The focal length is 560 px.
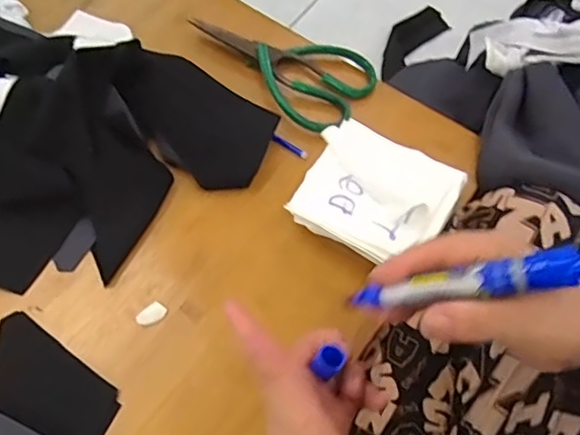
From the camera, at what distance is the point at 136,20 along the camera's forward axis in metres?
0.592

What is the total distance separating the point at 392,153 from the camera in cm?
45.8

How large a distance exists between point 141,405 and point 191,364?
0.145 ft

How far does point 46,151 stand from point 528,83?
17.83 inches

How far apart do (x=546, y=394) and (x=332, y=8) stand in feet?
2.236

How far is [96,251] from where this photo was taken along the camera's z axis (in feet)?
1.500

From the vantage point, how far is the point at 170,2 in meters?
0.598

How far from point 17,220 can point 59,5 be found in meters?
0.263

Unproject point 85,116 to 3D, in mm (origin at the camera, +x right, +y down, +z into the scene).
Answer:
(-168, -83, 463)

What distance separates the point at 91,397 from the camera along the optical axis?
0.402m

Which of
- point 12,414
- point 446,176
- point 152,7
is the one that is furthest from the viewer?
point 152,7

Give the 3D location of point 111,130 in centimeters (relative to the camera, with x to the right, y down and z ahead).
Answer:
(-14.8, -7.2, 46.8)

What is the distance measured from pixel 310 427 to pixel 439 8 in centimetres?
80.2

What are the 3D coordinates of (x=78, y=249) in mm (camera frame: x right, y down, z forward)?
(-171, 26, 456)

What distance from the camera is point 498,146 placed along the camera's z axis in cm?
51.4

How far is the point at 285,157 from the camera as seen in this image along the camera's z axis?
503mm

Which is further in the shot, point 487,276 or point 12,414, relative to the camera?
point 12,414

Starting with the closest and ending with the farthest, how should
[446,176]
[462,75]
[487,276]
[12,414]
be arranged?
[487,276] → [12,414] → [446,176] → [462,75]

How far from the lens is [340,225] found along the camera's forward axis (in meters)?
0.429

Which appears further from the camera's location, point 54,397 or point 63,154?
point 63,154

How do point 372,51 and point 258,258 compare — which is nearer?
point 258,258

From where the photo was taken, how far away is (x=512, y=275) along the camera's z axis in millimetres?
292

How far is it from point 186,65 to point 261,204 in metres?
0.149
